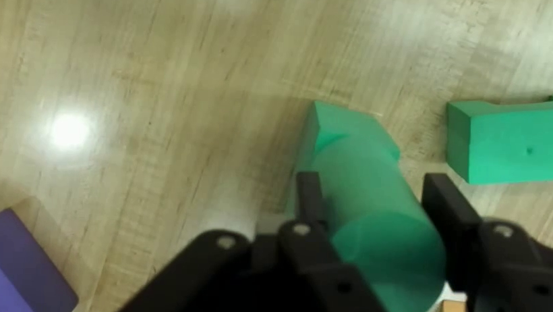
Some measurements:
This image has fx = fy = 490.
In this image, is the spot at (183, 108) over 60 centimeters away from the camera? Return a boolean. false
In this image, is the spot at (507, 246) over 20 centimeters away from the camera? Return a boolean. false
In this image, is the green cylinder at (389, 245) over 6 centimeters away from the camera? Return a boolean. true
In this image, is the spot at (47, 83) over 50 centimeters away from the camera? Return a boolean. false
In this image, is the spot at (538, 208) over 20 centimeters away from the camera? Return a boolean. true
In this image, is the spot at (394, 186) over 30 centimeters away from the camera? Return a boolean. false
